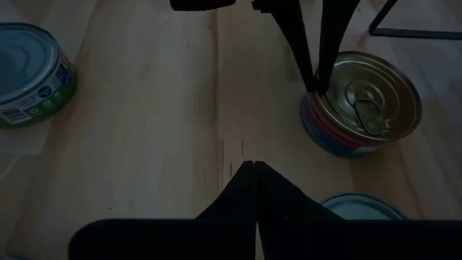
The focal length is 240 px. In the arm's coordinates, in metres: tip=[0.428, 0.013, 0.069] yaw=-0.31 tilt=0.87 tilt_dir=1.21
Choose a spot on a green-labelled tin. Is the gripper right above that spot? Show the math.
Green-labelled tin: at (37, 71)
Where the gripper would land: (241, 205)
Offset right in the image ≈ -0.157 m
Offset up in the image ≈ 0.088 m
Image right, in the arm's axes = (cos(yaw), sin(yaw)) = (cos(-0.31), sin(-0.31)) = (0.952, -0.305)
Image up, in the arm's axes = (-sin(yaw), cos(yaw)) = (0.305, 0.952)
Move = offset right · image right + offset up · image up = -0.157 · (0.952, -0.305) + 0.088 · (0.305, 0.952) = (-0.123, 0.132) m
Goal = tip + move = (0.428, 0.013) + (-0.123, 0.132) = (0.305, 0.145) m
Length of the move = √((-0.123)² + 0.132²) = 0.180 m
Lined up (within 0.02 m)? 0.180 ≥ 0.02, so no
